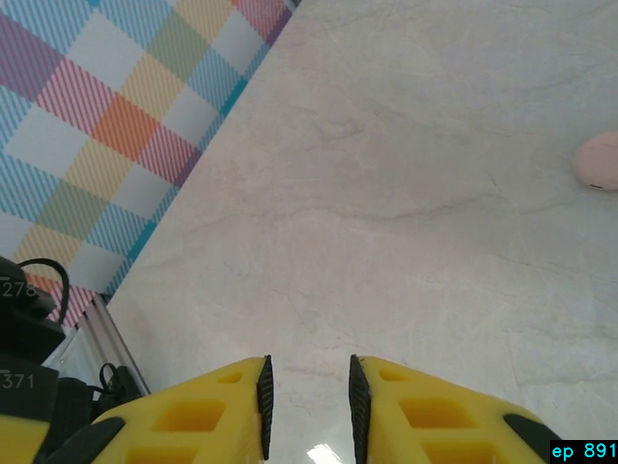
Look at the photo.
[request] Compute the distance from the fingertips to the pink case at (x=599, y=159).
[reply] 0.33 meters.
